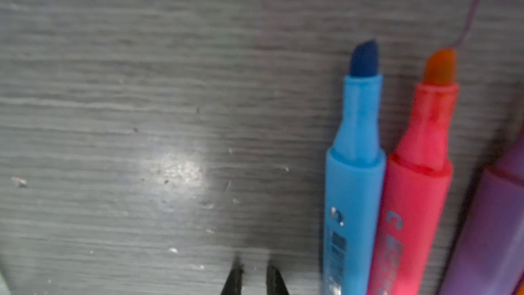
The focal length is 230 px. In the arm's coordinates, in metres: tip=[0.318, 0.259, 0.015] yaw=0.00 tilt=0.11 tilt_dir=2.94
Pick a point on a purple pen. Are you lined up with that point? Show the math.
Purple pen: pixel (521, 189)
Going straight down, the gripper lands at: (254, 276)
Error right in the picture ~ 0.072 m
Error up in the picture ~ 0.052 m
Picture right, in the arm's axes = (cos(yaw), sin(yaw)) = (cos(0.00), sin(0.00)) = (1.000, 0.000)
Picture up, in the arm's axes = (-sin(yaw), cos(yaw)) = (0.000, 1.000)
Move = error right * picture right + error up * picture up = 0.072 * (1.000, 0.000) + 0.052 * (0.000, 1.000) = (0.072, 0.052) m
Goal = tip + move = (0.318, 0.259) + (0.072, 0.052) = (0.390, 0.311) m
Distance to move = sqrt(0.072**2 + 0.052**2) = 0.089 m
Lined up (within 0.02 m)? 0.089 >= 0.02, so no
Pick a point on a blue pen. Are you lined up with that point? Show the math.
Blue pen: pixel (355, 163)
Going straight down, the gripper lands at: (254, 276)
Error right in the picture ~ 0.028 m
Error up in the picture ~ 0.058 m
Picture right, in the arm's axes = (cos(yaw), sin(yaw)) = (cos(0.00), sin(0.00)) = (1.000, 0.000)
Picture up, in the arm's axes = (-sin(yaw), cos(yaw)) = (0.000, 1.000)
Move = error right * picture right + error up * picture up = 0.028 * (1.000, 0.000) + 0.058 * (0.000, 1.000) = (0.028, 0.058) m
Goal = tip + move = (0.318, 0.259) + (0.028, 0.058) = (0.346, 0.317) m
Distance to move = sqrt(0.028**2 + 0.058**2) = 0.064 m
Lined up (within 0.02 m)? 0.064 >= 0.02, so no
